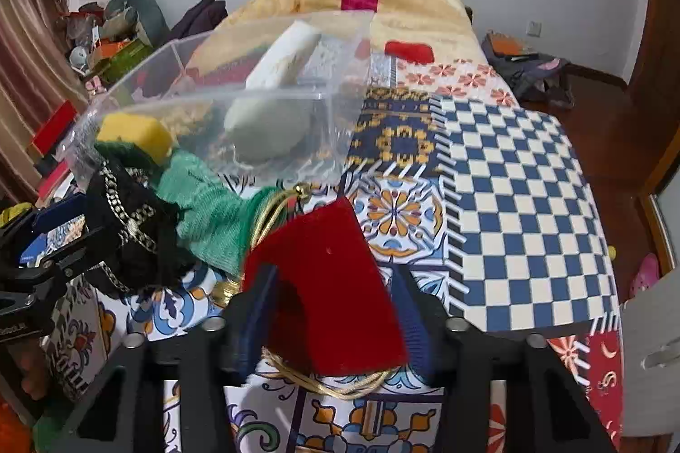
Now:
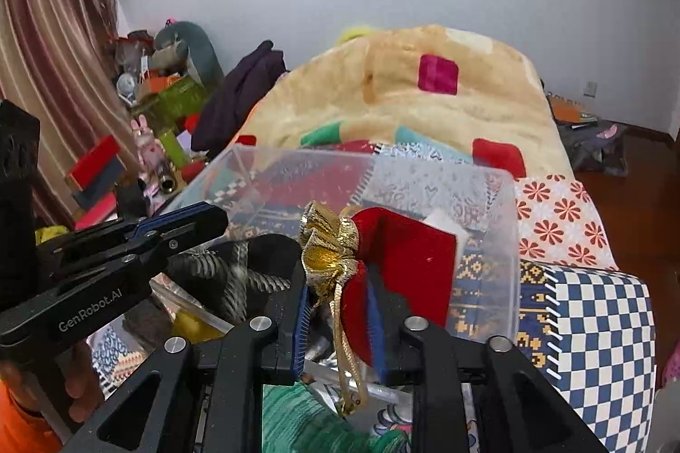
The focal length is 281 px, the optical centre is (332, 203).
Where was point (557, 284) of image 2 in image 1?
[442, 100]
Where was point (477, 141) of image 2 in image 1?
[390, 42]
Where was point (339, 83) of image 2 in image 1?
[271, 15]
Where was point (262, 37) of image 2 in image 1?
out of view
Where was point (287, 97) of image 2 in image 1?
[226, 34]
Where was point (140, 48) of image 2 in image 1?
[91, 20]
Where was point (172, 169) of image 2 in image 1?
hidden
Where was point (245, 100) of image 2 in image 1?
hidden
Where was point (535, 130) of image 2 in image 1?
[452, 37]
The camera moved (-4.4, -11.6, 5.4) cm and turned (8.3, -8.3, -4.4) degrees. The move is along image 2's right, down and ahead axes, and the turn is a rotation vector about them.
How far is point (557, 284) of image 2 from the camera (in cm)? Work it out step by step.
In image 1: (442, 100)
Lens distortion: too large to triangulate
Depth ~ 16.5 cm
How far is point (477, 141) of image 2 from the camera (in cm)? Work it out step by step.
In image 1: (390, 42)
Lens distortion: too large to triangulate
Depth ~ 40.3 cm
